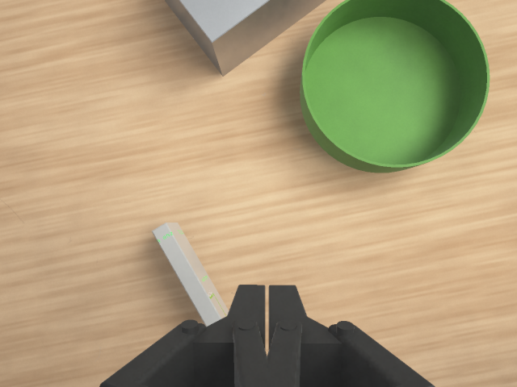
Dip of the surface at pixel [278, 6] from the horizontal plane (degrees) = 90
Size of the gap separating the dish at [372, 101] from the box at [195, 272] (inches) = 5
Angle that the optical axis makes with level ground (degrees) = 85
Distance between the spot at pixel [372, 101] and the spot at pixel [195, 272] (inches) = 7
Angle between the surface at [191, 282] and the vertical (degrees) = 90
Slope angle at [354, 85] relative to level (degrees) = 0
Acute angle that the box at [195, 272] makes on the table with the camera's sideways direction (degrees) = 59
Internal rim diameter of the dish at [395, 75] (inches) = 5
